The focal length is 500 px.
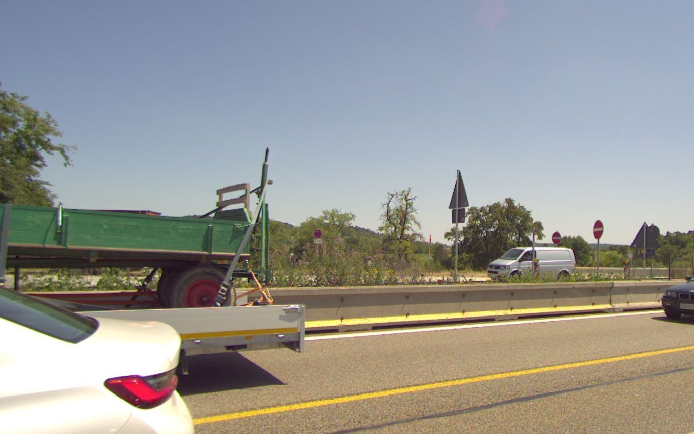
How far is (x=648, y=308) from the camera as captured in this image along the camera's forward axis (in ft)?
42.9

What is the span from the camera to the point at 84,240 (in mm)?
4947

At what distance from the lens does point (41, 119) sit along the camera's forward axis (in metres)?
46.6

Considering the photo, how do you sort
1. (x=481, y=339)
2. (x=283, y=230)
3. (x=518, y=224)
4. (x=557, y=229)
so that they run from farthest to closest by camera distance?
(x=518, y=224) > (x=557, y=229) > (x=481, y=339) > (x=283, y=230)

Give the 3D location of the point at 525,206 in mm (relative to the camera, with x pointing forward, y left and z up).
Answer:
(75080, -27210, 1505)

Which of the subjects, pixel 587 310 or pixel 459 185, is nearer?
pixel 587 310

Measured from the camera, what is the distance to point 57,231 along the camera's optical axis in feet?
15.9

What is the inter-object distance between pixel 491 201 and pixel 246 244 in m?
72.6

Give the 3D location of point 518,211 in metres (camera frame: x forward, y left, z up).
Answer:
(73.40, -25.52, 0.79)

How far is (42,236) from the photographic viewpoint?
15.5 feet

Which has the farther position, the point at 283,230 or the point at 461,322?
the point at 461,322

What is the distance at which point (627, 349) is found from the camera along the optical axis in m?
7.65

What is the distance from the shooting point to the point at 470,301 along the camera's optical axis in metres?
10.9

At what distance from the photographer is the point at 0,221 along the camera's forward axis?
15.2ft

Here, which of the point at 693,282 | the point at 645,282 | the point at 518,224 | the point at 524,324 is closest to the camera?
the point at 524,324

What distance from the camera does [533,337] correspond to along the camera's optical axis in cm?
859

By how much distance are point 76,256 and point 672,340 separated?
928cm

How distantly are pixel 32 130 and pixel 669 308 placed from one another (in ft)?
160

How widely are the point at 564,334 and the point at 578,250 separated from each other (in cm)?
2011

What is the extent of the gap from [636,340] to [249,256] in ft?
22.4

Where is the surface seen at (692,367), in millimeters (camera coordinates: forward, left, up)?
(6394, -4624, -1934)

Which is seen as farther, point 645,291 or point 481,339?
point 645,291

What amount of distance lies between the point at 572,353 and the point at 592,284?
21.3ft
